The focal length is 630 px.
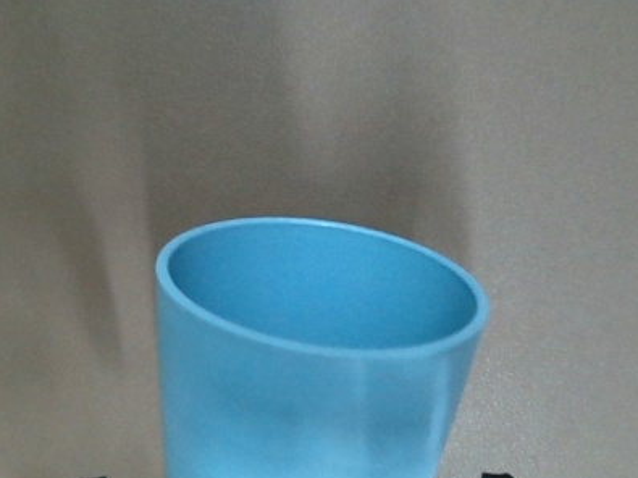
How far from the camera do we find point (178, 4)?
177mm

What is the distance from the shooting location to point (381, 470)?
0.123m

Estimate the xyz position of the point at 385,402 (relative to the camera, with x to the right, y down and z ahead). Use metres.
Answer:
(0.013, 0.031, 0.117)

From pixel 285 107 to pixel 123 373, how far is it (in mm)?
99

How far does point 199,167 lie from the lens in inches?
7.39

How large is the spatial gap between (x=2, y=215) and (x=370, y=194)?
112mm

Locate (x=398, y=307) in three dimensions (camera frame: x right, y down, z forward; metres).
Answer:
(0.021, 0.019, 0.168)

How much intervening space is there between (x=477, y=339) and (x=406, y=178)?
0.064 meters

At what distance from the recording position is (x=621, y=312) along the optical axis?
19.4 cm

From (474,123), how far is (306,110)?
49 millimetres

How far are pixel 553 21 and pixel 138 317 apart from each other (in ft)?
0.498

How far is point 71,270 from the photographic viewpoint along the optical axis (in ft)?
0.640

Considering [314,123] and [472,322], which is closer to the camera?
[472,322]

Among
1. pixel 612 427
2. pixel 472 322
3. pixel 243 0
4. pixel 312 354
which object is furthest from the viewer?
pixel 612 427

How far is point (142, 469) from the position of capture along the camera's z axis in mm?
208

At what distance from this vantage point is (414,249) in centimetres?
16.5

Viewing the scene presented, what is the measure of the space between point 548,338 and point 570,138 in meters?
0.063

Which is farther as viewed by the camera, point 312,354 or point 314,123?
point 314,123

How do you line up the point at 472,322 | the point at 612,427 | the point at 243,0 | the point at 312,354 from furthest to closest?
the point at 612,427, the point at 243,0, the point at 472,322, the point at 312,354

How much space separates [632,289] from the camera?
192 mm

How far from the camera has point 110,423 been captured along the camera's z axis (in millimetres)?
206

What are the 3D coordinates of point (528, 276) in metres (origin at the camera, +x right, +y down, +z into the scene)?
(0.065, 0.012, 0.192)
